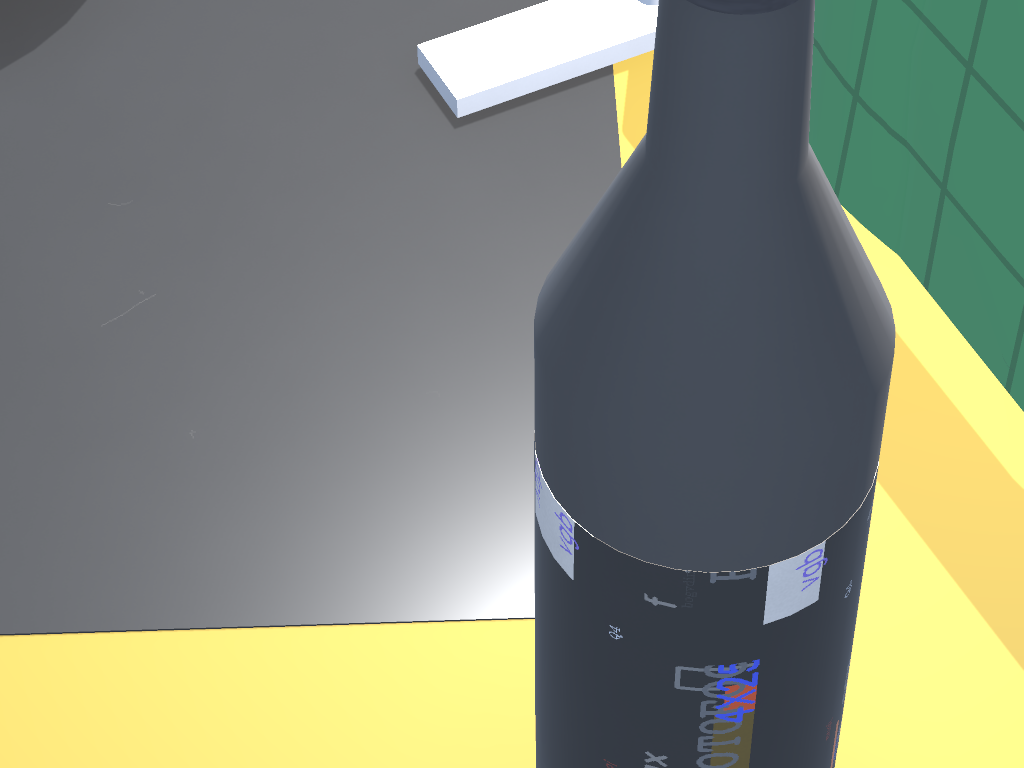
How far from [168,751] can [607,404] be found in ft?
0.744

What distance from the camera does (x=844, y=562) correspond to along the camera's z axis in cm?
59.2

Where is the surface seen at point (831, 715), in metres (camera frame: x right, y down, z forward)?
(0.076, 0.079, 0.641)

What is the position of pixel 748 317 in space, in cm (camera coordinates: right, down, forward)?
(4.6, -1.3, 53.1)

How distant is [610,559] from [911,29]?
215 millimetres

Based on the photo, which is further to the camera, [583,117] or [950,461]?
[583,117]

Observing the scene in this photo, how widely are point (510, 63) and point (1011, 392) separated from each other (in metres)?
0.227

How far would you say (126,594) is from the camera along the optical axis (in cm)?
75.6

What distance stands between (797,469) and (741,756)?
10.1 cm

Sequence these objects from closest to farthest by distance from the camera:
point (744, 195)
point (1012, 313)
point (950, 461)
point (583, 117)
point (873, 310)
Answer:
point (744, 195), point (873, 310), point (1012, 313), point (950, 461), point (583, 117)

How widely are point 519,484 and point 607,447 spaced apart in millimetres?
229

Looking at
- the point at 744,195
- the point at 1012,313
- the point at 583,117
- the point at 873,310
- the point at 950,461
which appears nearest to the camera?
the point at 744,195

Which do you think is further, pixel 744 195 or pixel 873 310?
pixel 873 310

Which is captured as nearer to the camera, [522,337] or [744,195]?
[744,195]

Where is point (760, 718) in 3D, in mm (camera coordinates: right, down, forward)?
(57, 76, 616)

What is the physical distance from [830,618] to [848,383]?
0.076 meters

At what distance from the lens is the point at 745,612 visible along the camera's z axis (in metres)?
0.583

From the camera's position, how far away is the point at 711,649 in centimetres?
59.2

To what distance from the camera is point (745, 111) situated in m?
0.504

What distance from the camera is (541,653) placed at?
64.0cm

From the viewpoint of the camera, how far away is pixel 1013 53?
684 millimetres

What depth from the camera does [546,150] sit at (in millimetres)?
874

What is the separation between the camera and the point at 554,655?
62.8 centimetres
